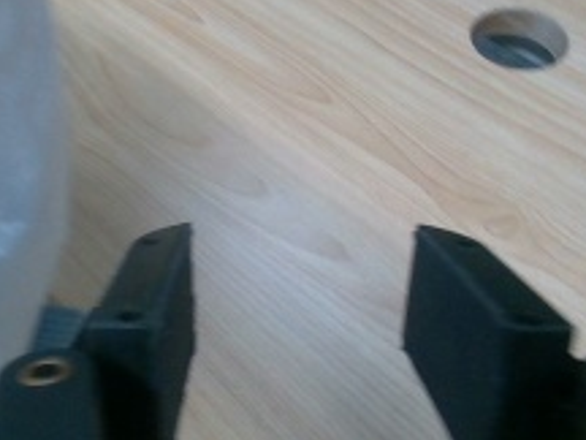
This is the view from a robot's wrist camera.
[INFO] depth to point column 424, row 433 (cm): 21
[INFO] the wooden table at column 375, row 126 depth value (cm): 29
[INFO] point column 158, row 33 z distance from camera (cm): 34
[INFO] Euclidean point column 218, row 297–the wooden table at column 375, row 126 (cm): 12
